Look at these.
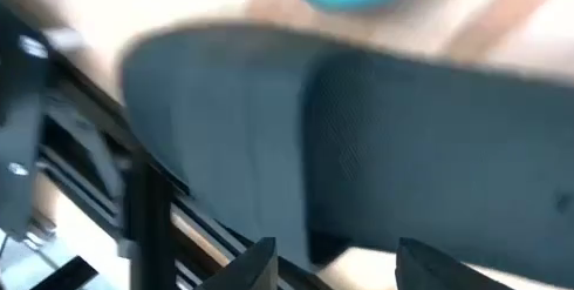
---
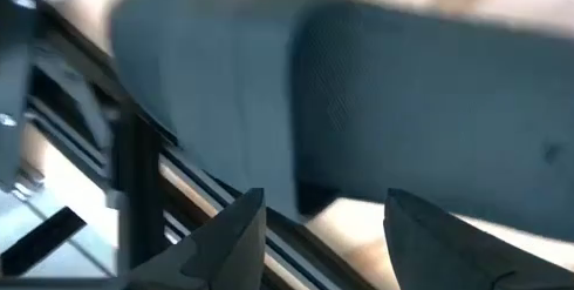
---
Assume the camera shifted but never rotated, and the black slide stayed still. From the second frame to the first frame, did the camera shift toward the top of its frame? Yes.
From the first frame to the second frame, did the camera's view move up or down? Down.
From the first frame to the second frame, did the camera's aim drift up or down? Down.
